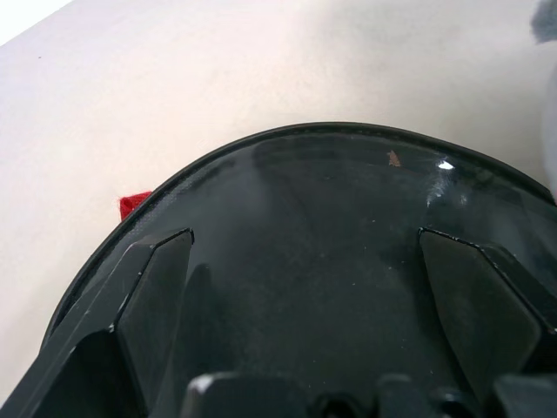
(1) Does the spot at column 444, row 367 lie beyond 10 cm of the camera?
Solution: no
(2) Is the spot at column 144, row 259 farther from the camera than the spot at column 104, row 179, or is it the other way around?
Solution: the spot at column 104, row 179
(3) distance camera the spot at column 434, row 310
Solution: about 9.2 cm
